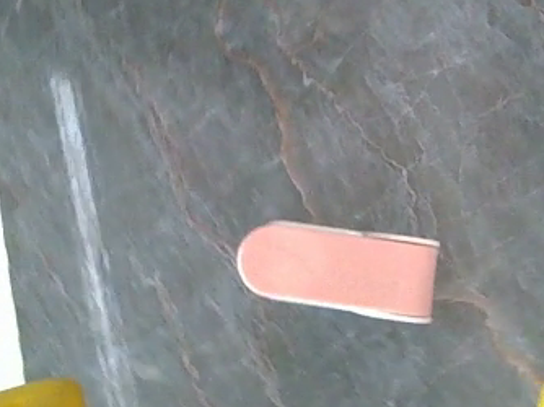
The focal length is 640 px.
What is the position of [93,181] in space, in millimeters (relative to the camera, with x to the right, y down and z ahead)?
(-66, -8, 242)

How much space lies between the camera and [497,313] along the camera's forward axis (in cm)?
22.1

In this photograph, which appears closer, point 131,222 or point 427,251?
point 427,251

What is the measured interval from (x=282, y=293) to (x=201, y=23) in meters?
0.107

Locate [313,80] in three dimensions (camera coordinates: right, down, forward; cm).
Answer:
(1.6, -4.6, 23.6)

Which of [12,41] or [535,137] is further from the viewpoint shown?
[12,41]

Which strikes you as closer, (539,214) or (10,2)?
(539,214)

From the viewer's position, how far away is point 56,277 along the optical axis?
240 mm

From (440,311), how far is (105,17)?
168mm

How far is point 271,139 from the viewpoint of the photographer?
0.236m

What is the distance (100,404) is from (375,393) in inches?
3.86

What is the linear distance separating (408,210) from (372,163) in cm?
2.1

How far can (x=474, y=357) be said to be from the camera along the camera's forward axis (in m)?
0.220

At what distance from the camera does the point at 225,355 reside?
231 mm

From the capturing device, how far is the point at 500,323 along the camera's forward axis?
0.220 metres

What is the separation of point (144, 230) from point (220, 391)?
0.210 ft

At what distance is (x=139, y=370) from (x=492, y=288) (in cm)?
12.9

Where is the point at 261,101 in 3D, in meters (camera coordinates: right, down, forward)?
(-0.004, -0.038, 0.237)

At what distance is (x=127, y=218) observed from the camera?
23.9 centimetres

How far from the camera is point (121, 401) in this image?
9.19 inches

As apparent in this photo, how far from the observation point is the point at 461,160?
22.7cm
